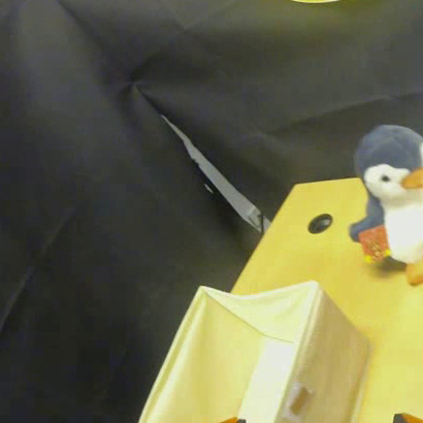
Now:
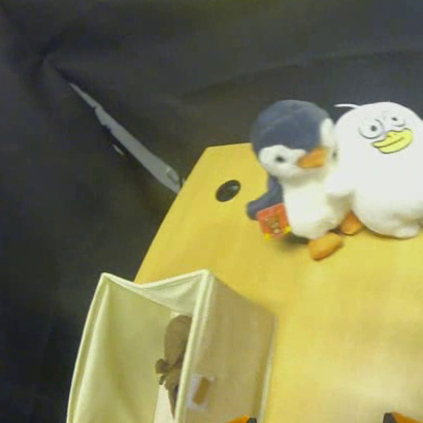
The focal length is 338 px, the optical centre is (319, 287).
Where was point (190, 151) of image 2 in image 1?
[278, 188]
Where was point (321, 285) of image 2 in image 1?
[418, 309]
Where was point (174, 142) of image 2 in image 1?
[263, 179]
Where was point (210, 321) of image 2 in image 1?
[316, 331]
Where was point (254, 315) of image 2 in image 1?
[353, 335]
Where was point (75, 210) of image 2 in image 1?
[163, 238]
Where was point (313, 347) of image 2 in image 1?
[410, 369]
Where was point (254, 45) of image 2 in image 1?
[339, 81]
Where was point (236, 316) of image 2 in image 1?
[338, 332]
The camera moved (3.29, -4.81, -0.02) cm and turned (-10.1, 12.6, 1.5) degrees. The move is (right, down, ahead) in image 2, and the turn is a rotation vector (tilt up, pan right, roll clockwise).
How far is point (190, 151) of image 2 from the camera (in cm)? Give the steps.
Same point in image 1: (278, 188)
Lens distortion: too large to triangulate
Depth: about 79.9 cm
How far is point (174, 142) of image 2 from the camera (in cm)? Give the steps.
Same point in image 1: (263, 179)
Lens distortion: too large to triangulate
Depth: about 77.7 cm
